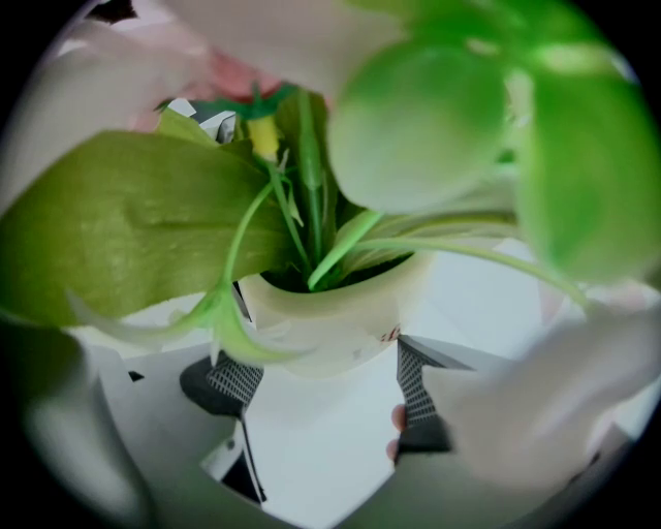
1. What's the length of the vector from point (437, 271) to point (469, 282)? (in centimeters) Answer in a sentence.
Measured point to point, point (437, 271) and point (469, 282) are 8.8 cm apart.
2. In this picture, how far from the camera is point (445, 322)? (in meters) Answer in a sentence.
Seen from the camera, point (445, 322) lies at a depth of 0.334 m.
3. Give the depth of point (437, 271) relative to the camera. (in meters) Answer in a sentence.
The range from the camera to point (437, 271) is 0.370 m.
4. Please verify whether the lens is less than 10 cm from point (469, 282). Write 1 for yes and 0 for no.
0
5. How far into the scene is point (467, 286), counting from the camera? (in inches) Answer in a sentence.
The range from the camera to point (467, 286) is 12.0 in.
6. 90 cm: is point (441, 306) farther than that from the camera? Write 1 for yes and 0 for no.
0
